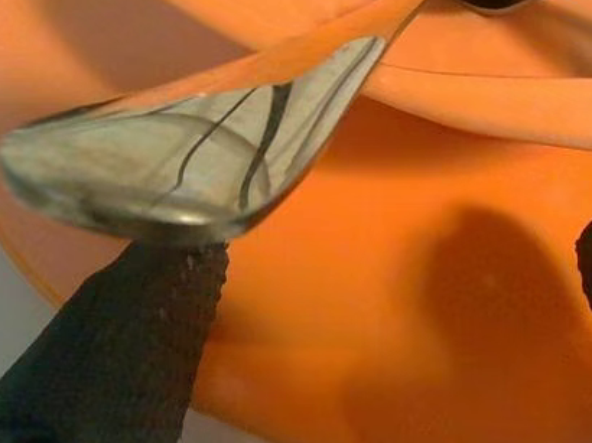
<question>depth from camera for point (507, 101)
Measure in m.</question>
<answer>0.072 m</answer>
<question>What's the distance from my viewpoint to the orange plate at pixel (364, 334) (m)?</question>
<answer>0.105 m</answer>
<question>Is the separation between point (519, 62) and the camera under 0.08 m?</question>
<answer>No</answer>
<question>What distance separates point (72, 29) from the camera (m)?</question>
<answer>0.143 m</answer>
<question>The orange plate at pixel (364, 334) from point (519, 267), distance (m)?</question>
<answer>0.034 m</answer>
